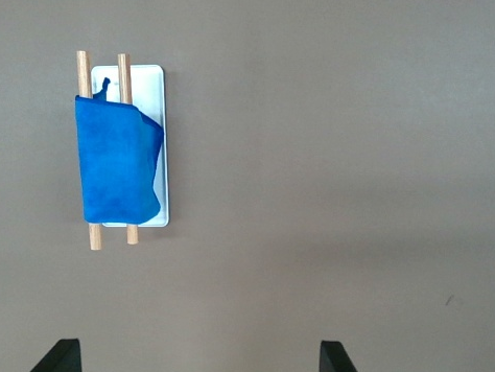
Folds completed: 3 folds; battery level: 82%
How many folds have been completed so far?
3 folds have been completed so far.
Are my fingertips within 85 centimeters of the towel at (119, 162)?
yes
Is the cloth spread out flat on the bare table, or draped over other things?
Draped over other things
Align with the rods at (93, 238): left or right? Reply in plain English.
Left.
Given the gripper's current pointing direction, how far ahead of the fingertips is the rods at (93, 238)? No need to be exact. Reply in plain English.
Roughly 35 centimeters ahead of the tips.
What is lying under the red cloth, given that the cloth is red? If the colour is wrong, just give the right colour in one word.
Blue
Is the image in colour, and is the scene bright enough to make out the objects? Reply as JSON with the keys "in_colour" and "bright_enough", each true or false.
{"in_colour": true, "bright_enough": true}
